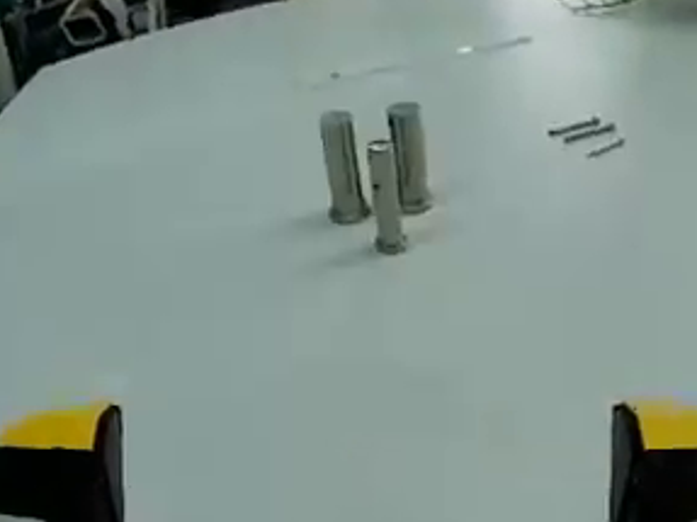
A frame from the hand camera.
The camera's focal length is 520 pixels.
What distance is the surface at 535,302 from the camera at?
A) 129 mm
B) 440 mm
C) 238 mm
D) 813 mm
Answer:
C
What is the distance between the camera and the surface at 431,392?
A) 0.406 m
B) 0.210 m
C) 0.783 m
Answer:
B
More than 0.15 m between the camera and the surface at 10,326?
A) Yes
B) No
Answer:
A
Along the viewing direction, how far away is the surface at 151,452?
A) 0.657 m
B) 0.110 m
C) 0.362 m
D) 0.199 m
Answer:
D
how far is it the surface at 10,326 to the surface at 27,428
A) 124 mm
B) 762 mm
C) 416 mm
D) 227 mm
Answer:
D
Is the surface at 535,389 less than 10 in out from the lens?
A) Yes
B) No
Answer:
A
